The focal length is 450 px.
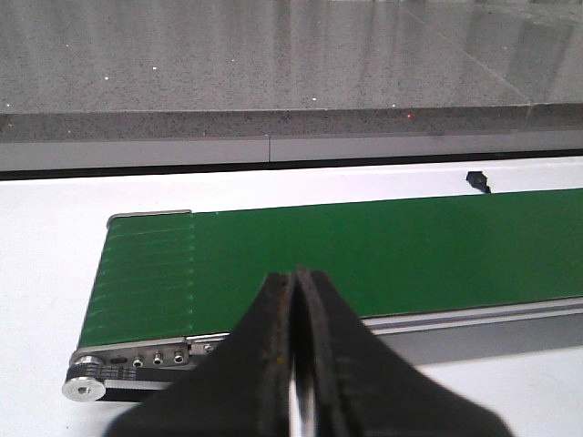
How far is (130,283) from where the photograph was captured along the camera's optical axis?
14.61 inches

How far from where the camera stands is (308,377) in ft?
0.326

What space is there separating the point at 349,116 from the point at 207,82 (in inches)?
8.42

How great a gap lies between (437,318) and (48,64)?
0.657 m

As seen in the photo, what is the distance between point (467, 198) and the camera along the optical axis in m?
0.489

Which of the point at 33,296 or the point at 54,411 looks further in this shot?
the point at 33,296

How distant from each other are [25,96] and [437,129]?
0.561 metres

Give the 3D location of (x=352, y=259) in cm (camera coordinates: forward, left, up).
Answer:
(40.5, -5.5, -5.6)

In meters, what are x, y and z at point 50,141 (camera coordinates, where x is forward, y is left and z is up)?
(0.582, 0.312, 0.073)

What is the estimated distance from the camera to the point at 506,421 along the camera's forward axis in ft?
1.179

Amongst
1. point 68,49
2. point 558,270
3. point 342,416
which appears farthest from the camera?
point 68,49

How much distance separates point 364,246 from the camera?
0.420m

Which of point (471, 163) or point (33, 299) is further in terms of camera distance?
point (471, 163)

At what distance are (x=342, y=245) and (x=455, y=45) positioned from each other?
1.969 feet

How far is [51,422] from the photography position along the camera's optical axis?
34.4cm

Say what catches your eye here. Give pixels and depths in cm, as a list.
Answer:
- green conveyor belt (364, 255): 41.0 cm

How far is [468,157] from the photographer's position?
694 mm

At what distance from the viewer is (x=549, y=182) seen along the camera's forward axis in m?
0.649
